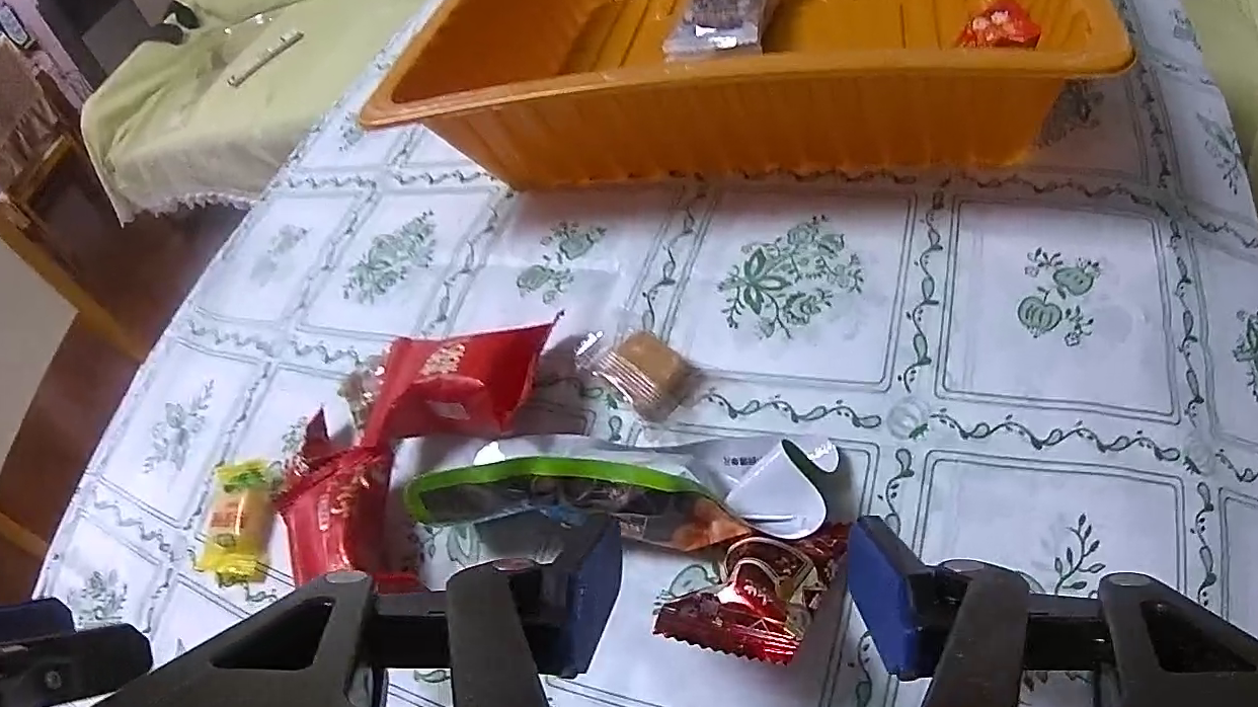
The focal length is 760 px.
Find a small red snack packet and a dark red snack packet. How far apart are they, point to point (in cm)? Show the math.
Small red snack packet: at (461, 384), depth ≈ 21.8 cm
Dark red snack packet: at (331, 498), depth ≈ 20.2 cm
Offset in the image plane ≈ 5.2 cm
Depth offset = 21.8 - 20.2 = 1.6 cm
Total distance = √(offset in the image plane² + depth offset²) = √(5.2² + 1.6²) = 5.4 cm
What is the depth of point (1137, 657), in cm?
6.6
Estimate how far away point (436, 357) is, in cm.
22.8
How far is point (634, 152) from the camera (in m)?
0.277
